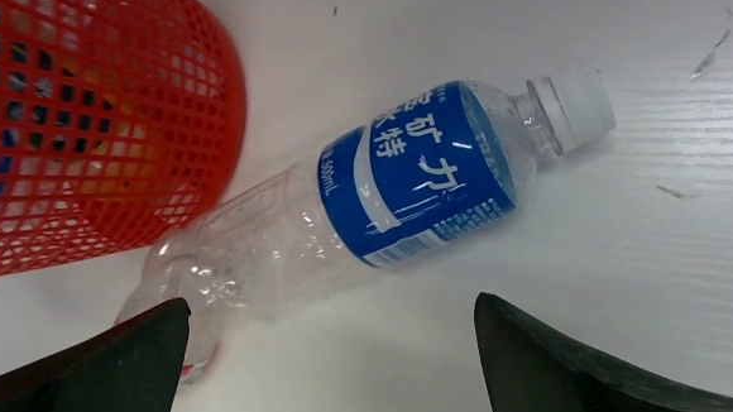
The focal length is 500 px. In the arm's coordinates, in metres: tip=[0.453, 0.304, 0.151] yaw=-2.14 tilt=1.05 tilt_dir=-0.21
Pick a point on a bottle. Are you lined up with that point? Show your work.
Bottle: pixel (440, 166)
Where the gripper would land if lowered straight down: (461, 294)
Gap right in the picture ≈ 0.015 m, after correcting for the viewing angle (in raw pixels, the point is left of the landing spot)
Gap up in the picture ≈ 0.050 m
Picture right, in the arm's axes = (cos(yaw), sin(yaw)) = (cos(-2.14), sin(-2.14)) = (-0.539, -0.842)
Picture up, in the arm's axes = (-sin(yaw), cos(yaw)) = (0.842, -0.539)
Move = gap right × picture right + gap up × picture up = 0.015 × (-0.539, -0.842) + 0.050 × (0.842, -0.539) = (0.034, -0.040) m
Target = tip + move = (0.453, 0.304) + (0.034, -0.040) = (0.487, 0.264) m
Length of the move = √(0.034² + (-0.040)²) = 0.052 m
Lined up (within 0.02 m)? 0.052 ≥ 0.02, so no
